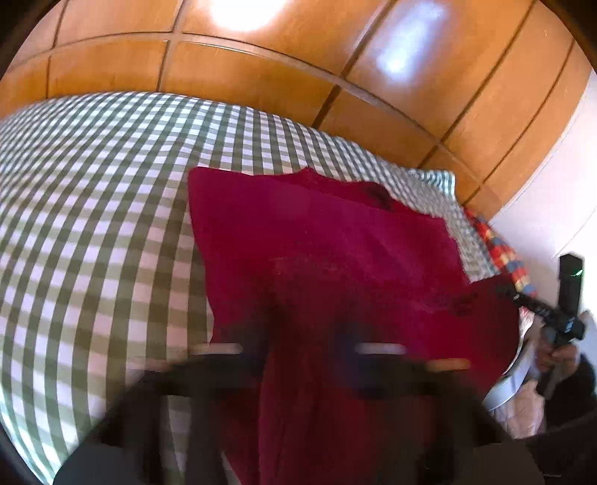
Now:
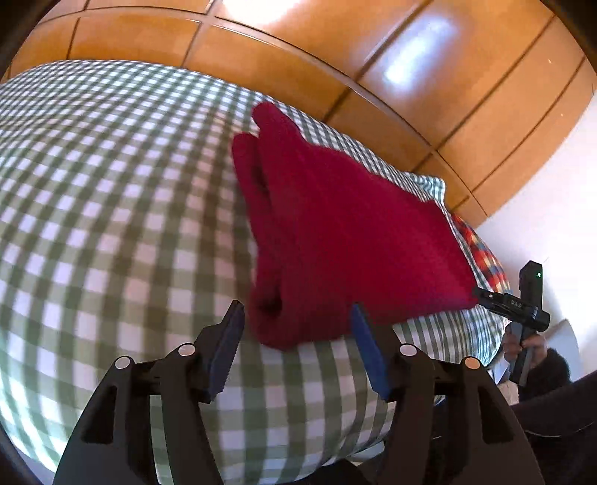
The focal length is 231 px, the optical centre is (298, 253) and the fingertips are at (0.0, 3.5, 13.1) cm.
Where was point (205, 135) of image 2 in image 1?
[168, 171]
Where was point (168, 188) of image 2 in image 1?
[123, 247]
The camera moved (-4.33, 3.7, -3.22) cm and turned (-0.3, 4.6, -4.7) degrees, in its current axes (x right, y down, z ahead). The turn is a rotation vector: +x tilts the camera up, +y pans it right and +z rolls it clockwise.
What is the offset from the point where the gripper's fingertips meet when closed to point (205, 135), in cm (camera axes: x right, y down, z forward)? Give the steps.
Same point in image 1: (168, 171)
Lens distortion: too large to triangulate
Depth by eye ≈ 23.6 cm
Right of the camera ≈ -11.4 cm
Down from the camera ≈ -14.2 cm
From the fingertips = (right, down, depth) − fingertips = (-11.4, -14.2, 23.6) − (0.0, 3.5, 13.1) = (-11.4, -17.7, 10.5) cm
Between the fingers? no
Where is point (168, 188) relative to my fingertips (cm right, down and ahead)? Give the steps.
Same point in image 1: (123, 247)
Lens distortion: too large to triangulate
Depth by eye ≈ 17.2 cm
Right of the camera ≈ -11.3 cm
Down from the camera ≈ -5.6 cm
From the fingertips = (right, down, depth) − fingertips = (-11.3, -5.6, 17.2) − (0.0, 3.5, 13.1) = (-11.3, -9.1, 4.1) cm
Between the fingers? no
